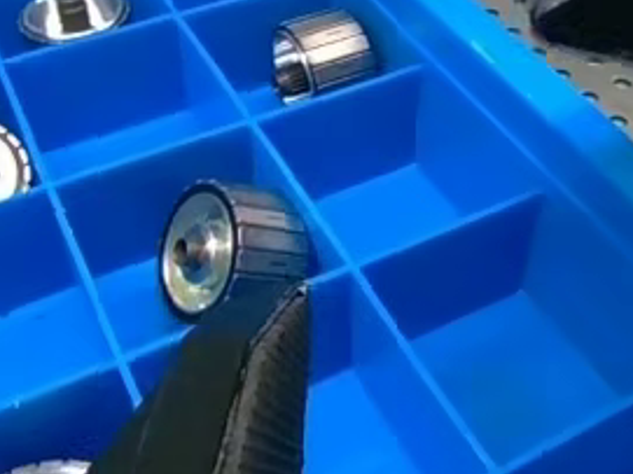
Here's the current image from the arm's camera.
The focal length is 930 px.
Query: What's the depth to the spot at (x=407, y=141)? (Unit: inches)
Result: 10.7 inches, roughly.
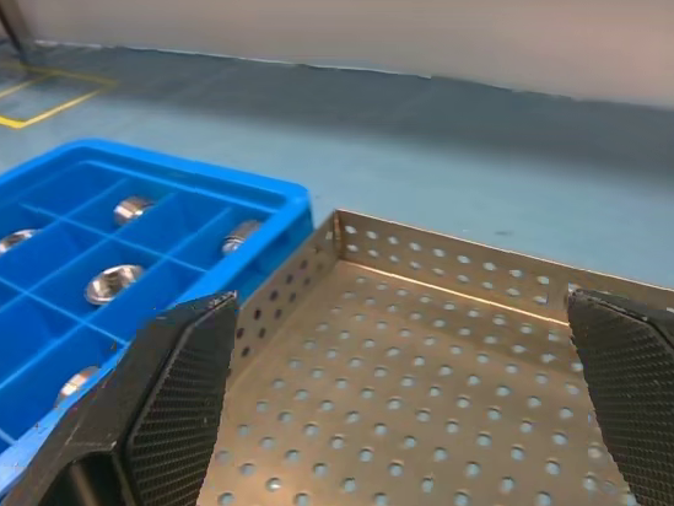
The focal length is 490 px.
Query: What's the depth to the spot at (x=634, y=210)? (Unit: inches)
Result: 14.2 inches, roughly.
